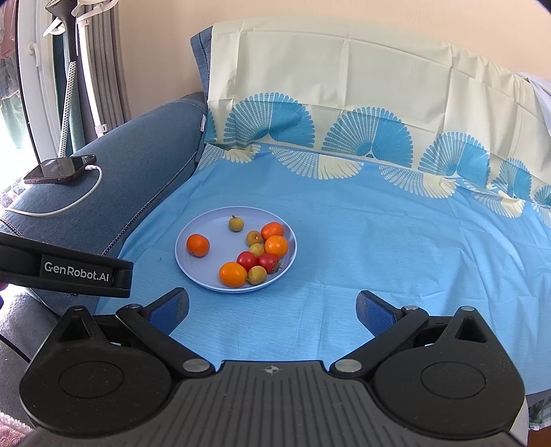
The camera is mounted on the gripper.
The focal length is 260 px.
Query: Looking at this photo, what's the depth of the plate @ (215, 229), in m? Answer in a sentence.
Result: From the lens, the plate @ (215, 229) is about 0.45 meters away.
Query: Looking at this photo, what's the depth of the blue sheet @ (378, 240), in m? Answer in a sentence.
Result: From the lens, the blue sheet @ (378, 240) is about 0.44 meters away.
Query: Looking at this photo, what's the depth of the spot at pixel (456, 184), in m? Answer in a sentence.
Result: From the lens, the spot at pixel (456, 184) is about 0.59 meters away.
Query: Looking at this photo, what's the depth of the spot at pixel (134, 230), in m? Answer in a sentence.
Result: From the lens, the spot at pixel (134, 230) is about 0.42 meters away.
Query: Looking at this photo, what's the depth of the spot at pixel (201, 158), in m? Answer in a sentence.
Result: From the lens, the spot at pixel (201, 158) is about 0.67 meters away.
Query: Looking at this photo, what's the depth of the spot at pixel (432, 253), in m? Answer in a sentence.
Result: From the lens, the spot at pixel (432, 253) is about 0.41 meters away.
